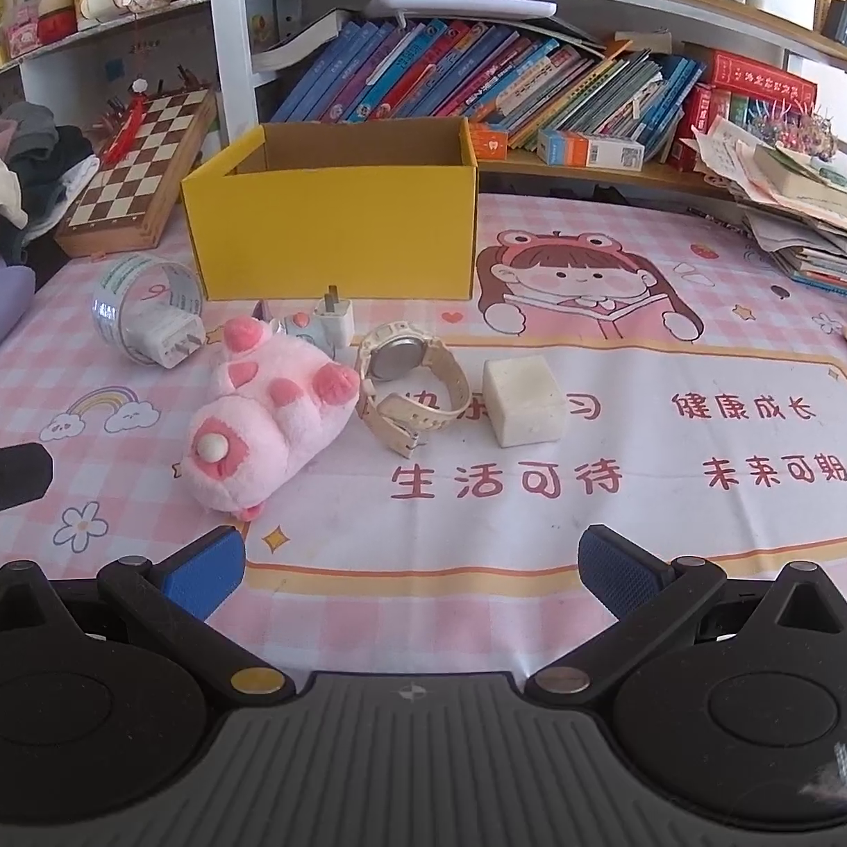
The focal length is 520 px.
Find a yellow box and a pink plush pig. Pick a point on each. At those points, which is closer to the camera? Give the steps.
Yellow box: at (300, 209), depth ≈ 38.1 cm
Pink plush pig: at (281, 403), depth ≈ 25.3 cm
Depths: 25.3 < 38.1
Closer: pink plush pig
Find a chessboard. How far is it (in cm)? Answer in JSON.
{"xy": [123, 209], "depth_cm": 52.0}
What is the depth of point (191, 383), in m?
0.36
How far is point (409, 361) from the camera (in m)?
0.35
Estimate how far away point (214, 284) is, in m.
0.43
